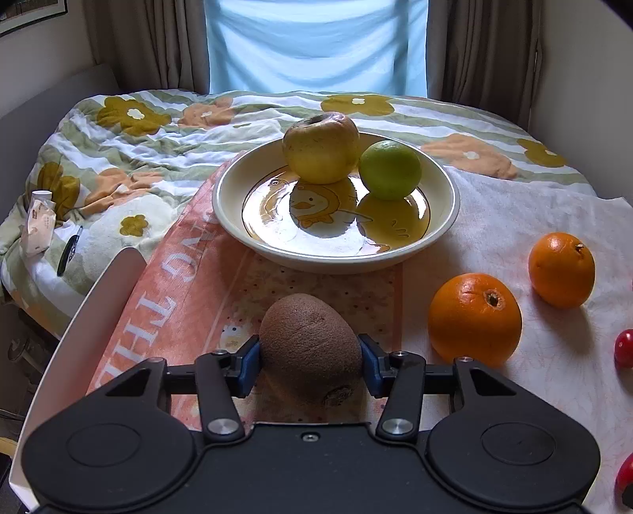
Relative to the spot at pixel (x=347, y=358), how far back does the spot at pixel (x=364, y=60) sit? No need to be exact. -> I'd say 104 cm.
Please tell me whether the spot at pixel (x=444, y=218) or the spot at pixel (x=77, y=336) is farther from the camera. -> The spot at pixel (x=444, y=218) is more distant.
Estimate the camera's range to the spot at pixel (x=256, y=201). No need to be exact. -> Close to 25 cm.
